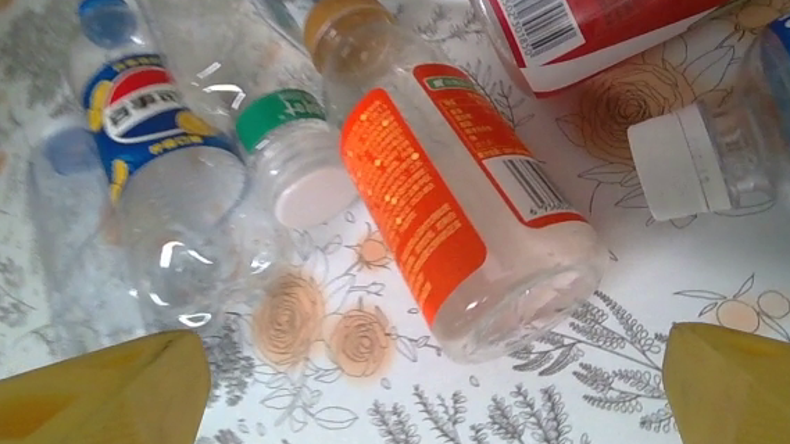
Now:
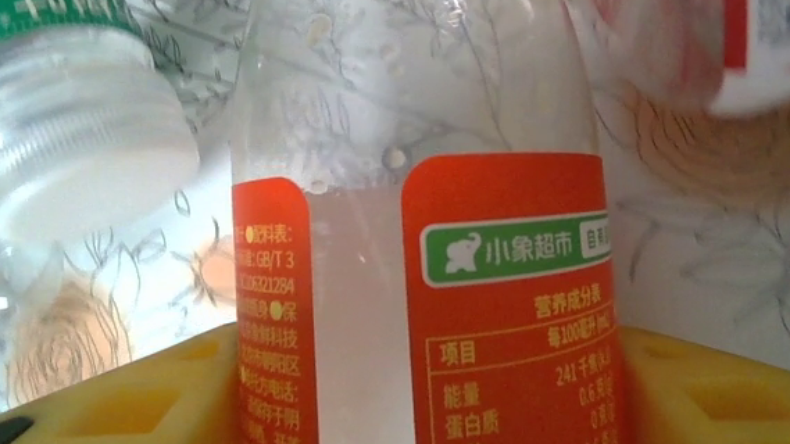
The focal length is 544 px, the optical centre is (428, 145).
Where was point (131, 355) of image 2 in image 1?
[324, 306]
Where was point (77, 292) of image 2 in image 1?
[291, 277]
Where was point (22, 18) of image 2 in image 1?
[289, 116]
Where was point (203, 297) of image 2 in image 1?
[363, 266]
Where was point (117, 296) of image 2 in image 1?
[315, 275]
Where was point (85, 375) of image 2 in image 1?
[298, 324]
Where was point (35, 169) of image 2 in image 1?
[295, 179]
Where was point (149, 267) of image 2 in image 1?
[332, 255]
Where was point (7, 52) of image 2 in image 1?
[279, 133]
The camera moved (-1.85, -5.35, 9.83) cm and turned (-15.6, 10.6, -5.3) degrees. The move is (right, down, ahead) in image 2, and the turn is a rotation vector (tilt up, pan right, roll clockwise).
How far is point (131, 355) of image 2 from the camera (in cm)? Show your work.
Same point in image 1: (324, 306)
Lens distortion: small
Corrected for the turn = (324, 306) rotated by (15.6, -10.6, 5.3) degrees = (213, 143)
Shift in y = 143 - 355 = -212 px
Pixels from centre = 143 - 145 = -2 px
Depth = (focal length × move down - pixels from centre × move ahead) / shift = (544 × (-5.35) - (-2) × 9.83) / (-212) = (-2910.4 - (-19.66)) / (-212) = -2890.74 / (-212) = 13.6 cm
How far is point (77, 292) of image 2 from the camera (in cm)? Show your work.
Same point in image 1: (291, 277)
Lens distortion: small
Corrected for the turn = (291, 277) rotated by (15.6, -10.6, 5.3) degrees = (177, 111)
Shift in y = 111 - 292 = -181 px
Pixels from centre = 111 - 145 = -34 px
Depth = (focal length × move down - pixels from centre × move ahead) / shift = (544 × (-5.35) - (-34) × 9.83) / (-181) = (-2910.4 - (-334.22)) / (-181) = -2576.18 / (-181) = 14.2 cm
